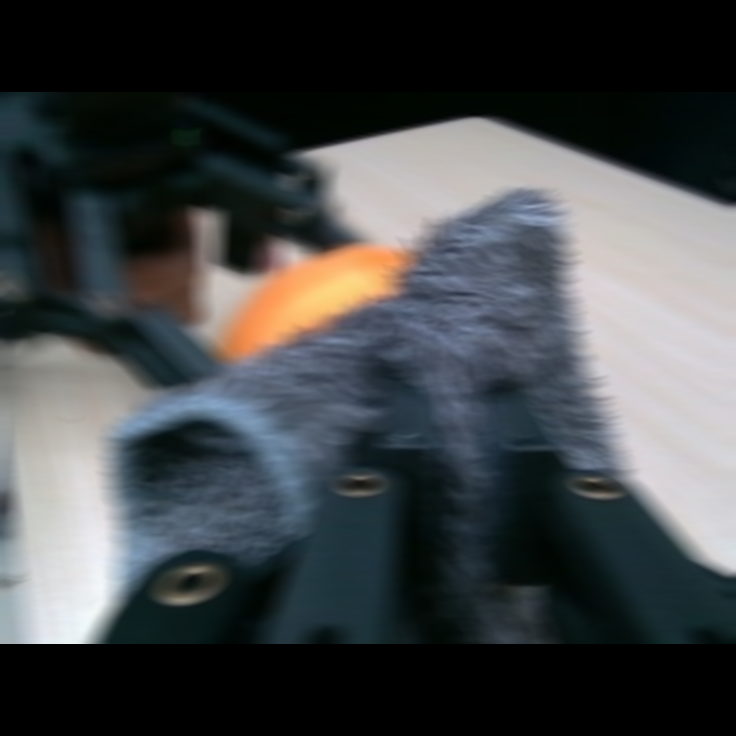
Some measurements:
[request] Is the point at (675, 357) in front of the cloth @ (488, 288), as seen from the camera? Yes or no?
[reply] No.
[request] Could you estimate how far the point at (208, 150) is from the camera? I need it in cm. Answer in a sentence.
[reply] It's 20.9 centimetres away.
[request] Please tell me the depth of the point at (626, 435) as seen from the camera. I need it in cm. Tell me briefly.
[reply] Roughly 25.5 centimetres from the viewpoint.
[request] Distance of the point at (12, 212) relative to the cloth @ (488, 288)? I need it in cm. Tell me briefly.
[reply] Roughly 16.9 centimetres in a straight line.
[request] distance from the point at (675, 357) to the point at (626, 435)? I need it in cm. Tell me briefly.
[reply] About 8.3 centimetres.
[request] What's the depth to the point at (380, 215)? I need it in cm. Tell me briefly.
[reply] Somewhere near 46.3 centimetres.
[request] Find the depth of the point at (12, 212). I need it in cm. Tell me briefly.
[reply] Roughly 17.6 centimetres.
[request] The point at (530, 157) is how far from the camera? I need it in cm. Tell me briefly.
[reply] Maybe 57.1 centimetres.
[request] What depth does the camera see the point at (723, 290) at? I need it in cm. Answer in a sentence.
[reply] It's 35.4 centimetres away.
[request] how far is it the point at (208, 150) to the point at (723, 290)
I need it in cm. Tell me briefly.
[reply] approx 36.2 centimetres
